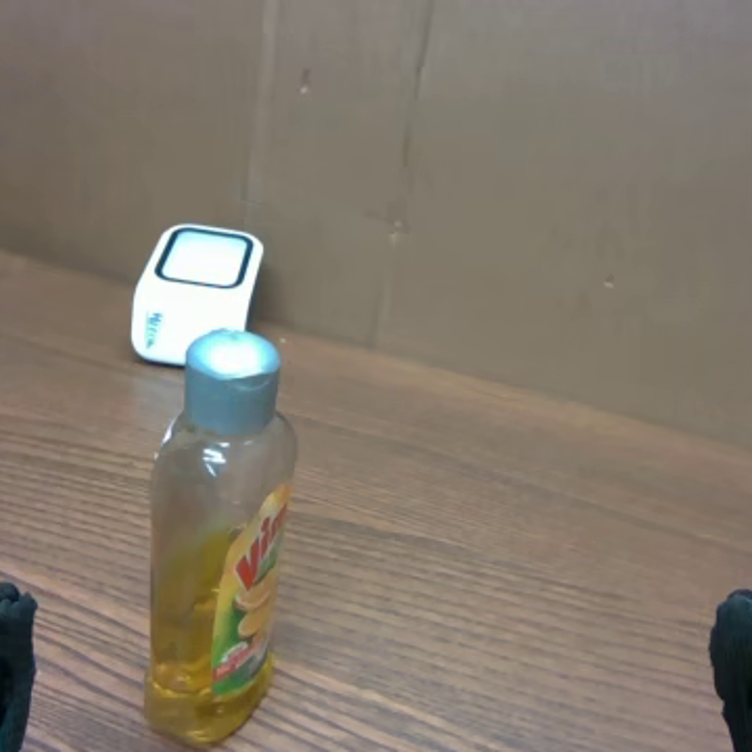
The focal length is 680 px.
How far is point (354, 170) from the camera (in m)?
0.605
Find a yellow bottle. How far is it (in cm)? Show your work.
Position in the image: (230, 441)
Opposite edges: (152, 530), (281, 544)
Size in the image = sqrt((281 - 152)**2 + (544 - 530)**2) = 130 px
Actual size ~ 4.5 cm
Depth = focal length * actual size / size in the image = 680 * 4.5 / 130 = 23.5 cm
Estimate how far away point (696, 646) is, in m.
0.366
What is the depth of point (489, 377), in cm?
64.3
